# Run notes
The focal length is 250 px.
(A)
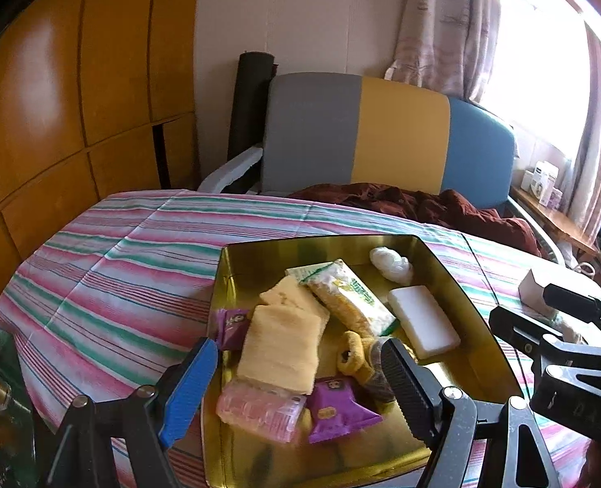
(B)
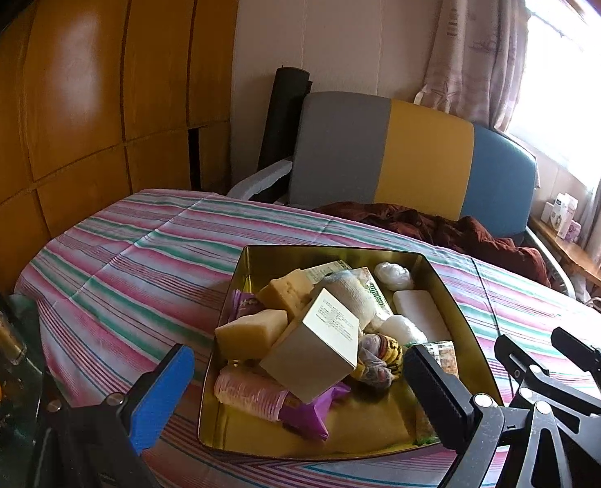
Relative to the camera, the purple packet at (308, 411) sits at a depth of 16.8 cm.
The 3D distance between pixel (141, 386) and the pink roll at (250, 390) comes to 13.7 cm.
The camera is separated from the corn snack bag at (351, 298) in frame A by 25.3 cm.
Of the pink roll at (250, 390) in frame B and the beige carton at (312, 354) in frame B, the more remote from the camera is the pink roll.
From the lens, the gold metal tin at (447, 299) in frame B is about 28.4 cm away.
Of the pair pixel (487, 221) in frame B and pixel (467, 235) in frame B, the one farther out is pixel (487, 221) in frame B.
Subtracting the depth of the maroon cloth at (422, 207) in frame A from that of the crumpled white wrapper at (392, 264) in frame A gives -48.8 cm.
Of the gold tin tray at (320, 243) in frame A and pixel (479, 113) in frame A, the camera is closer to the gold tin tray at (320, 243) in frame A.
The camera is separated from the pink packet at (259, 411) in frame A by 15.1 cm.
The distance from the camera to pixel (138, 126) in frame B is 73.3 cm.
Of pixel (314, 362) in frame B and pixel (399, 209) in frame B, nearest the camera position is pixel (314, 362) in frame B.
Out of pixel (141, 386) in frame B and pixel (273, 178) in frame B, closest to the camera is pixel (141, 386) in frame B.
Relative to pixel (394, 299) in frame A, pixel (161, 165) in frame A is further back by 74.2 cm.
